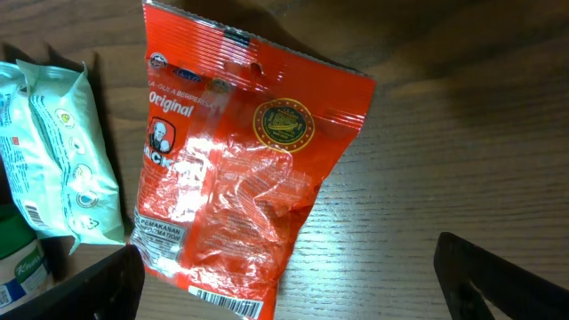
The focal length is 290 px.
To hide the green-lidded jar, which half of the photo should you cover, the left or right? Left.
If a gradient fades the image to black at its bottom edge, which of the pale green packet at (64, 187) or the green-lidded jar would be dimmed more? The green-lidded jar.
